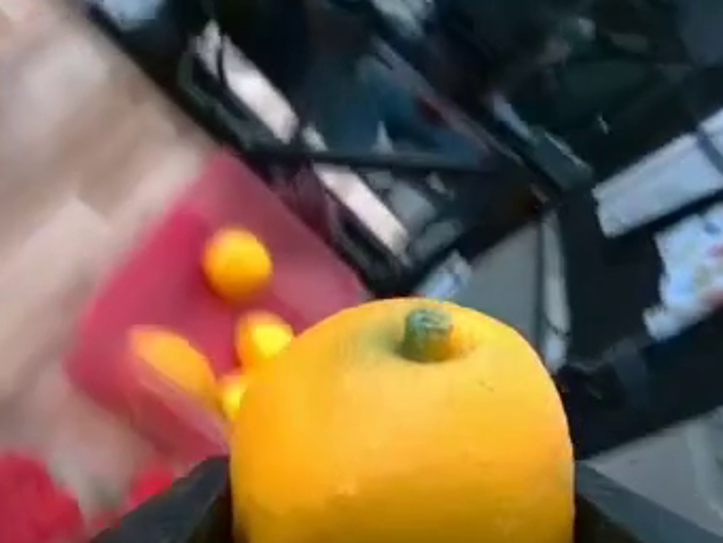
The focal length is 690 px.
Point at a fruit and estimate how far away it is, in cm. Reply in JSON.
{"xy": [401, 512], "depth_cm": 7.9}
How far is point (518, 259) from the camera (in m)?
3.74
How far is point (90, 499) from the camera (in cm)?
44.0
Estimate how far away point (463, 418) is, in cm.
8.3
